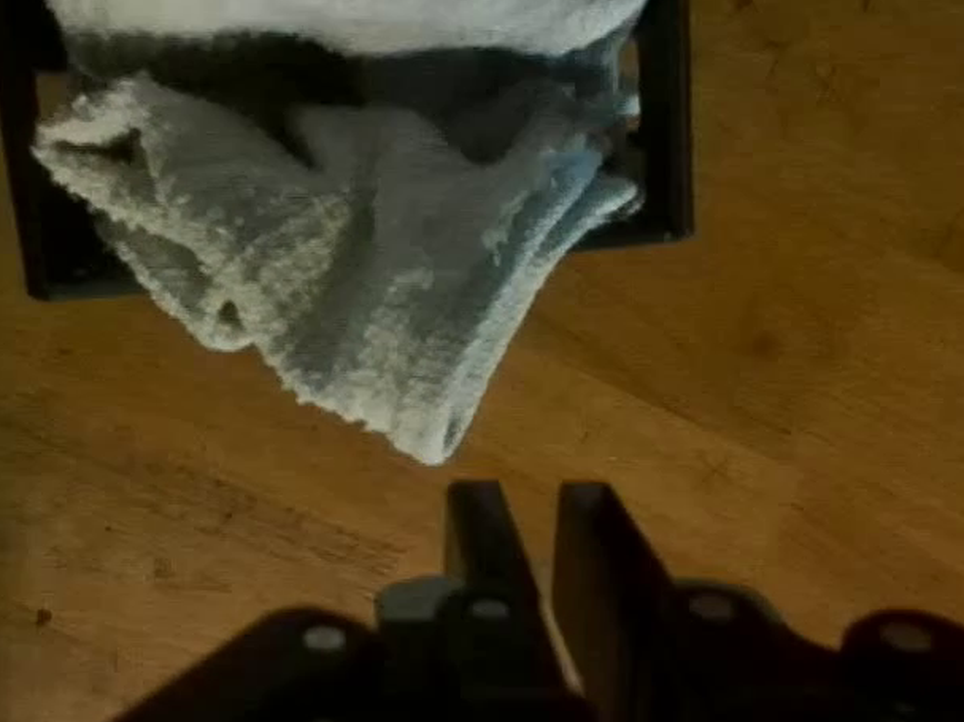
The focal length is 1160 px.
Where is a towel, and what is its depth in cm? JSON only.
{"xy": [385, 253], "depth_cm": 20.2}
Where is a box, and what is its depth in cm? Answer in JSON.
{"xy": [670, 140], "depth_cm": 23.2}
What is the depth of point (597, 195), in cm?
21.4
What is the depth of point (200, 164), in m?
0.21
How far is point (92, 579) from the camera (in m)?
0.39
